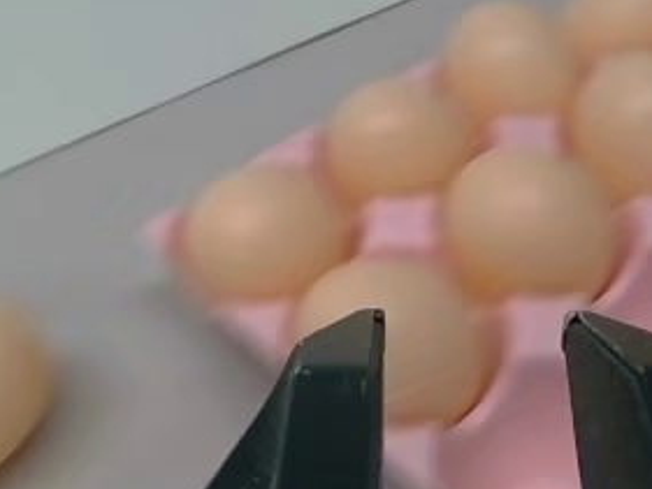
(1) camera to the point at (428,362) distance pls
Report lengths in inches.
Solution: I'd estimate 7.1 in.
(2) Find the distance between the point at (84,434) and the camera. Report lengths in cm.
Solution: It's about 21.3 cm away.
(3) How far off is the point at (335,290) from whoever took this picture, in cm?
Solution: Somewhere near 18.5 cm.
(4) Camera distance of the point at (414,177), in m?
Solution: Maybe 0.222 m.
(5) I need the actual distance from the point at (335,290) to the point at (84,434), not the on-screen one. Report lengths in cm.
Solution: 7.3 cm
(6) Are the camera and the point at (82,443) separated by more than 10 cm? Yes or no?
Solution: Yes.
